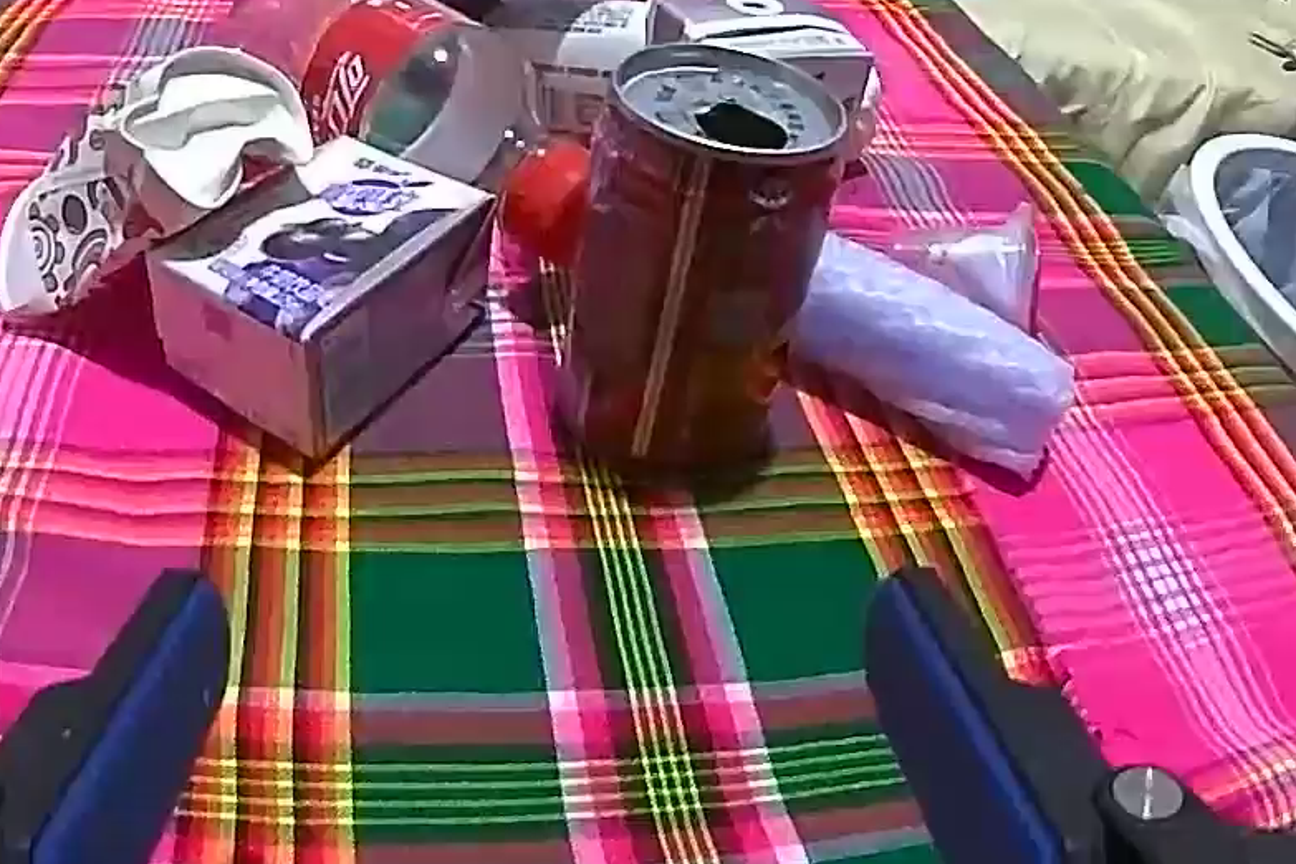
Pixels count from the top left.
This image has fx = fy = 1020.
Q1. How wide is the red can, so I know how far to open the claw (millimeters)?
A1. 46 millimeters

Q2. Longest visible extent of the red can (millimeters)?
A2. 94 millimeters

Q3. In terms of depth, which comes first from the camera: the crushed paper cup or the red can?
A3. the red can

